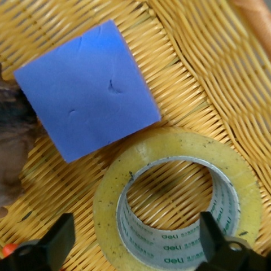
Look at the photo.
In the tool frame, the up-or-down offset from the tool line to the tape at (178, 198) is 0.4 cm up.
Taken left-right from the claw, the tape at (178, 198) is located 3.3 cm to the right.
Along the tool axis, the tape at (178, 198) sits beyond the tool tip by 2.3 cm.
